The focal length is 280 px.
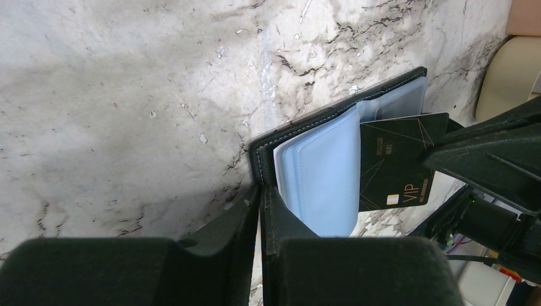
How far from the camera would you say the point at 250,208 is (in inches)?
4.33

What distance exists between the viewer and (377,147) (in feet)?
0.60

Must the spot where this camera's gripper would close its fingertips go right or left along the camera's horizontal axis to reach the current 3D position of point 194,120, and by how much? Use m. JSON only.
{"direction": "left", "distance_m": 0.025}

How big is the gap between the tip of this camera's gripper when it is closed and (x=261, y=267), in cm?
6.0

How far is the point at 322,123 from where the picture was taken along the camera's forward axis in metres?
0.16

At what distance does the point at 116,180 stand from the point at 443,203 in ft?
1.33

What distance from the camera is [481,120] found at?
0.31 m

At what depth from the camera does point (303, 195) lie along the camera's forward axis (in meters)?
0.16

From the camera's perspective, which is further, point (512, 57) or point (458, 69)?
point (512, 57)

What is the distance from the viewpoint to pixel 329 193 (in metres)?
0.17

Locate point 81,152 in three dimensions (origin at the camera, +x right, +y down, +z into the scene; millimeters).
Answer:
(-66, -2, 94)

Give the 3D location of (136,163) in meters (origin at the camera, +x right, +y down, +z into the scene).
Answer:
(-0.053, 0.003, 0.107)

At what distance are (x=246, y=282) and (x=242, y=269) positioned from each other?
13mm

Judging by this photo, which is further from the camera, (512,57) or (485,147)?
(512,57)

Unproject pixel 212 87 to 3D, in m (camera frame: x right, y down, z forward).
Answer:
(-0.025, -0.029, 0.114)

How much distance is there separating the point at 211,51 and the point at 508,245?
17.63 inches

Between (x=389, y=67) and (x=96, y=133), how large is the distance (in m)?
0.17

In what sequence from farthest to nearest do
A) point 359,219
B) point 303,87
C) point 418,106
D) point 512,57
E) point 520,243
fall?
point 520,243 → point 512,57 → point 359,219 → point 418,106 → point 303,87

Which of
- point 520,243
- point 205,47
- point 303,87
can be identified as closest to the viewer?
point 205,47

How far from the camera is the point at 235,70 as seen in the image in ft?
0.39

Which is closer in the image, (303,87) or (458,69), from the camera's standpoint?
(303,87)

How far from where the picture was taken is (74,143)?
0.09 m

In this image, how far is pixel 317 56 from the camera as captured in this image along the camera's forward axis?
14.2cm

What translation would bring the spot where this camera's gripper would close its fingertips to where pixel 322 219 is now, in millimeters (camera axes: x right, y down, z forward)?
(39, 23, 30)

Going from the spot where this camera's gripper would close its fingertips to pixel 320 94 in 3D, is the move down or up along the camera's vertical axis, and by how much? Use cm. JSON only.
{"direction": "up", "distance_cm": 5.3}

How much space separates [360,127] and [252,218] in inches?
3.89

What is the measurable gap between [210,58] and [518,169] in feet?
0.63
